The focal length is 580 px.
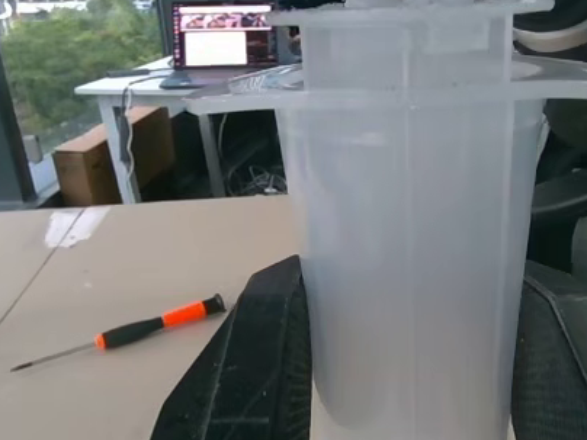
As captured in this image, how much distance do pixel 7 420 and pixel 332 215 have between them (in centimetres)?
33.4

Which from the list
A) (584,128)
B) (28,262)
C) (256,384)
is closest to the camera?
(256,384)

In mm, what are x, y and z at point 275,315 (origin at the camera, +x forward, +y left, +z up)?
(78, 2, -13)

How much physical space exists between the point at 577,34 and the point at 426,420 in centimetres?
24.3

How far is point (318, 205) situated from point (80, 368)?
1.139ft

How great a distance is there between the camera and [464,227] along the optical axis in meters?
0.075

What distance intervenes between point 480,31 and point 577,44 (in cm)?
23.5

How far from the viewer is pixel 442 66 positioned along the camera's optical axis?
0.072 meters

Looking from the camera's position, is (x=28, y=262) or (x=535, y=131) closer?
(x=535, y=131)

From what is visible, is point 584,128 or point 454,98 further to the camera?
point 584,128

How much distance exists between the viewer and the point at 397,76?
73 mm

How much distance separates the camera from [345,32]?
7.4 cm

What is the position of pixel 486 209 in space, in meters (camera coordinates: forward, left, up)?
(0.075, -0.026, 0.001)

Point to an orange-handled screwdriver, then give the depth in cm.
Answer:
(124, 334), 39.9 cm

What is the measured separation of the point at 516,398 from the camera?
84mm

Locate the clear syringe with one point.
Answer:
(409, 254)

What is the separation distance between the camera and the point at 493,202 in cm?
7.5

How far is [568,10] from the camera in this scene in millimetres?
256

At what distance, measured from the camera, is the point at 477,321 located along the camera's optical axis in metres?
0.079
